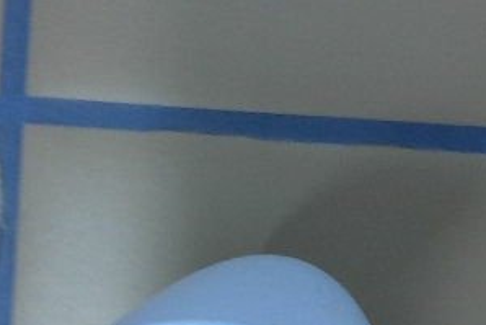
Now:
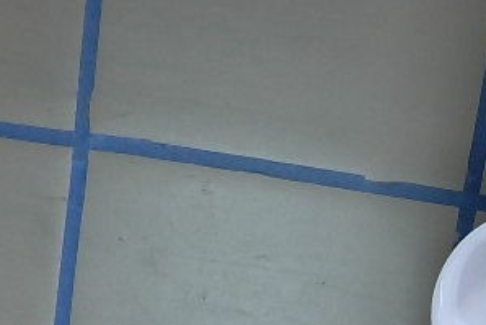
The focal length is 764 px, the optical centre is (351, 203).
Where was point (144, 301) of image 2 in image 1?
out of view
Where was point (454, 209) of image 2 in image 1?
out of view
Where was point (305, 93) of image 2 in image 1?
out of view
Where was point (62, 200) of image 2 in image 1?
out of view
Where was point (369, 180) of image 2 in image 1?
out of view
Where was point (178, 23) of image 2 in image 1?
out of view
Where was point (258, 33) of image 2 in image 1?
out of view
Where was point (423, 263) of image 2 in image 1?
out of view
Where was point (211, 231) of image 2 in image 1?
out of view
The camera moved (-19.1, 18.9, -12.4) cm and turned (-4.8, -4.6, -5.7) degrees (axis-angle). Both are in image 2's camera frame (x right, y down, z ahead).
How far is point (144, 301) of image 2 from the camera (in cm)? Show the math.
In image 1: out of view, so can't triangulate
Depth by eye ~ 47.2 cm
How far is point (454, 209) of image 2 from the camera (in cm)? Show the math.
In image 1: out of view, so can't triangulate
Depth by eye ~ 45.0 cm
